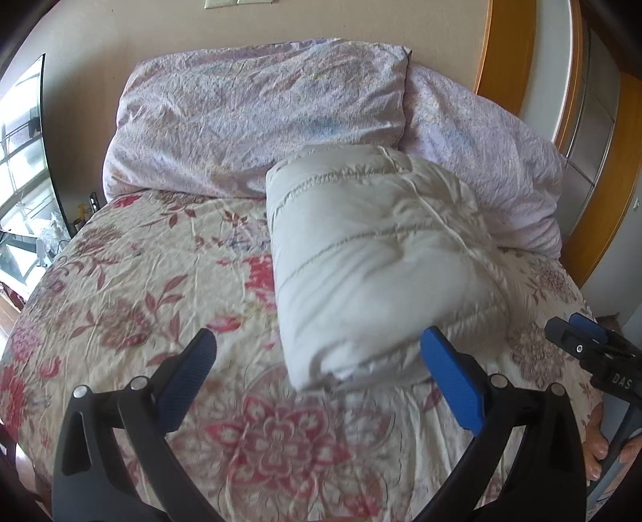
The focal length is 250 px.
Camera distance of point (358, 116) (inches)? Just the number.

14.5

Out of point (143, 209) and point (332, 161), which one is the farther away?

point (143, 209)

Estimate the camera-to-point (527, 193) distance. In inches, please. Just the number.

15.5

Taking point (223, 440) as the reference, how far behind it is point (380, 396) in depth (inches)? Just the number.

1.9

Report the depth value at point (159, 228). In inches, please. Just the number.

13.1

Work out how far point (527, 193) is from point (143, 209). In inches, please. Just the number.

31.5

